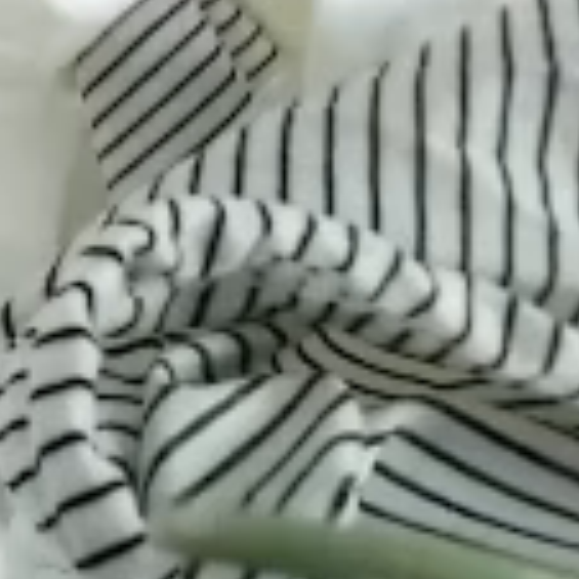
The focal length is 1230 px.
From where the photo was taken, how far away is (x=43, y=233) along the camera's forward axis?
9.94 inches

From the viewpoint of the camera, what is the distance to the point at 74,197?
0.257 metres

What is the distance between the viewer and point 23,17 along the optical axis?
23.5 centimetres

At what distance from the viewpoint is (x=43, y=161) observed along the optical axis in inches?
9.79
